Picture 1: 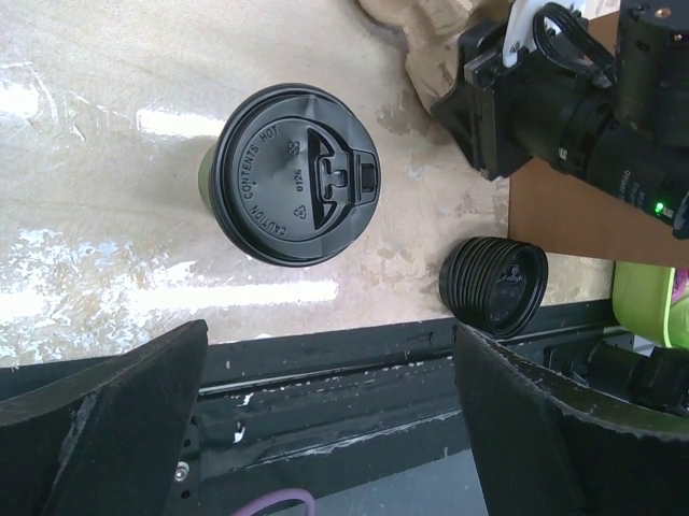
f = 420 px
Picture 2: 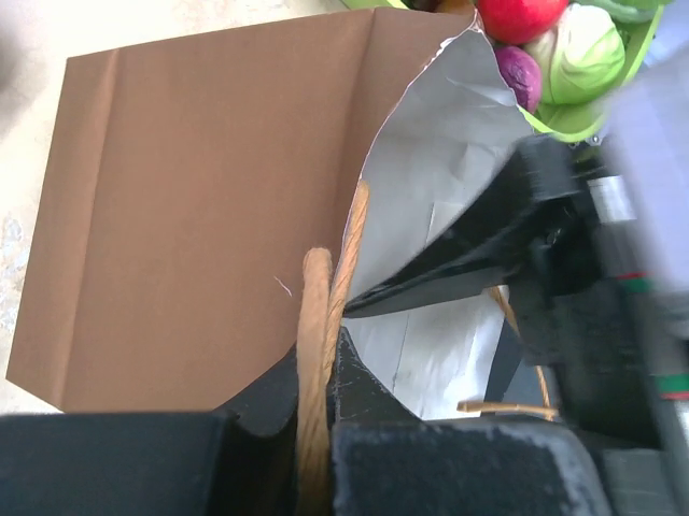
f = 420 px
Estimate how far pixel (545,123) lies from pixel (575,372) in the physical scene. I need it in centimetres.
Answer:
40.5 cm
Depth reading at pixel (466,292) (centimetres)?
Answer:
18.9 cm
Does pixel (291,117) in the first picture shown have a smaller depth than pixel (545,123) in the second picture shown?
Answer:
Yes
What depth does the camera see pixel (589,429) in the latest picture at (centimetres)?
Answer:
12.2 cm
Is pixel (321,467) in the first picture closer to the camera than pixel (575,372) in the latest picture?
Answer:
No
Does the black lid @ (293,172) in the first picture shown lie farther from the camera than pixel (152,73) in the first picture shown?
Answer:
No
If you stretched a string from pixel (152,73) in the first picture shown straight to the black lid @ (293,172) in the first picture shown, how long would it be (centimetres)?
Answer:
14.2 cm
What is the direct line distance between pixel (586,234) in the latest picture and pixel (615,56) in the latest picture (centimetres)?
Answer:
38.8 cm
